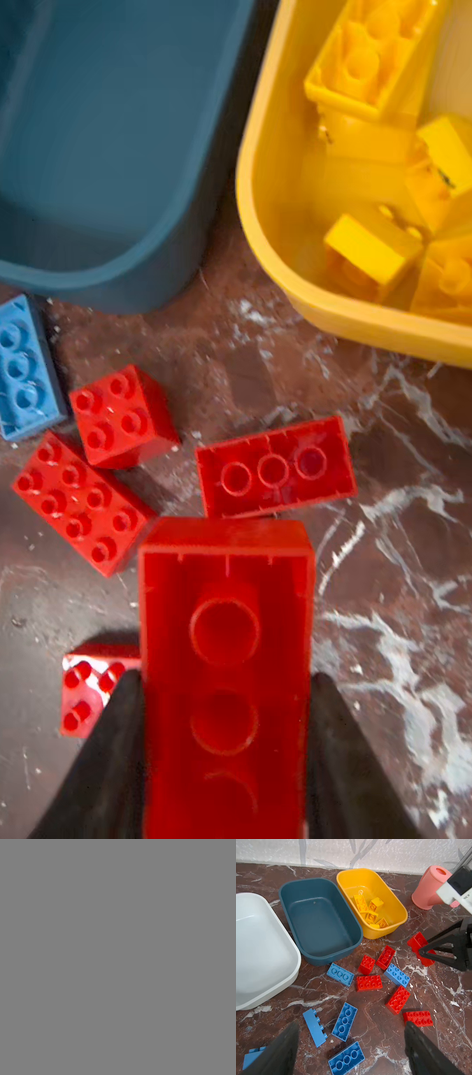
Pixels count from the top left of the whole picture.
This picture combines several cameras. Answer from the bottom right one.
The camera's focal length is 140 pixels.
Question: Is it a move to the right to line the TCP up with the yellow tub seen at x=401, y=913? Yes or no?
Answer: yes

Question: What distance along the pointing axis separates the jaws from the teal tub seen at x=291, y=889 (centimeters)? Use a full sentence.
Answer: To be level with the teal tub seen at x=291, y=889, the gripper must still advance 36.9 cm.

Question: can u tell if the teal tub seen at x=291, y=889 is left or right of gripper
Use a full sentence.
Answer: To reach the teal tub seen at x=291, y=889, the hand has to go left.

